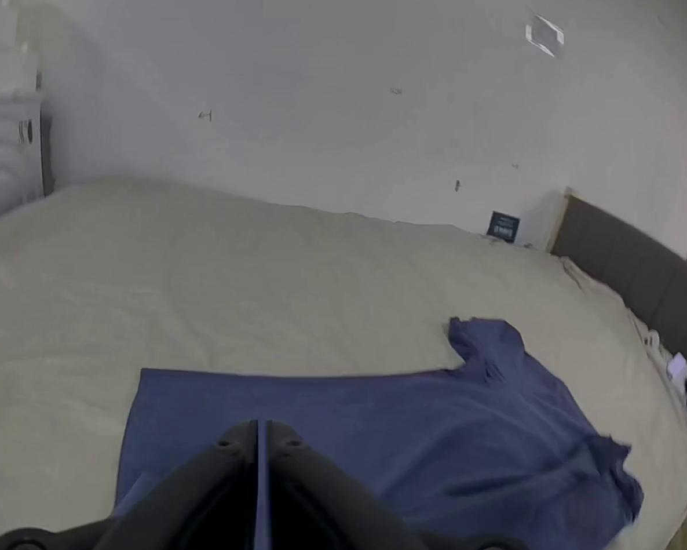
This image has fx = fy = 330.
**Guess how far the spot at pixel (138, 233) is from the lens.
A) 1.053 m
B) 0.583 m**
B

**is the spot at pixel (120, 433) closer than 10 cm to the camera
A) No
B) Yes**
A

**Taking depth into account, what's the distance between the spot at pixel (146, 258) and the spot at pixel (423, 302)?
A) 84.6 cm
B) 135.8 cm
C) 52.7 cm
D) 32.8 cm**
C

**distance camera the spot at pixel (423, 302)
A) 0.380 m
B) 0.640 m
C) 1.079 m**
B

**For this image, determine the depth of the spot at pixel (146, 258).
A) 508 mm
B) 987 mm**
A

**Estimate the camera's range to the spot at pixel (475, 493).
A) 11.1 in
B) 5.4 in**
A

